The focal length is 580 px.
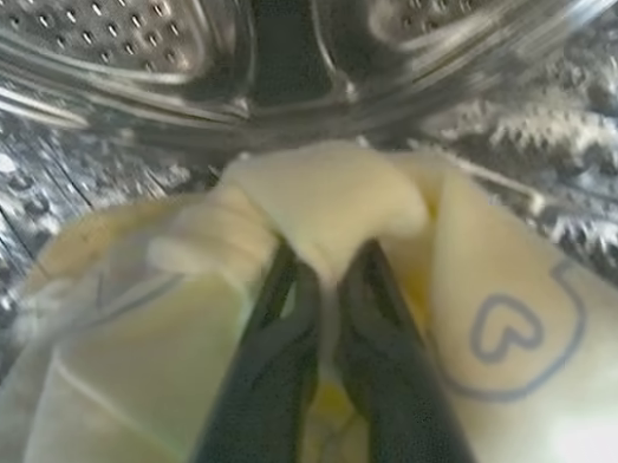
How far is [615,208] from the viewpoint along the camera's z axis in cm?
23.6

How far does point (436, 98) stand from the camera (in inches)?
11.88

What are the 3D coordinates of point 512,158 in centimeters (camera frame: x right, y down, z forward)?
(9.7, -3.4, 27.3)

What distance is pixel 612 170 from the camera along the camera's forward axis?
239 millimetres

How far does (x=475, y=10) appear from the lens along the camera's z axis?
277mm

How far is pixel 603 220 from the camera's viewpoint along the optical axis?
0.784ft

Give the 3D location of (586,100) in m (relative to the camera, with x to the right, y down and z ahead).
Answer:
(0.125, -0.058, 0.251)

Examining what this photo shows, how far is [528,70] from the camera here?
273 millimetres

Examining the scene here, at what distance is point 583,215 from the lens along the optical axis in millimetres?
245

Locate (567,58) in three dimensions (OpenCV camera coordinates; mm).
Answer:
(122, -81, 260)

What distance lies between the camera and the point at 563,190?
254 millimetres

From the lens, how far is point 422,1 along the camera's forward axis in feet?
0.920
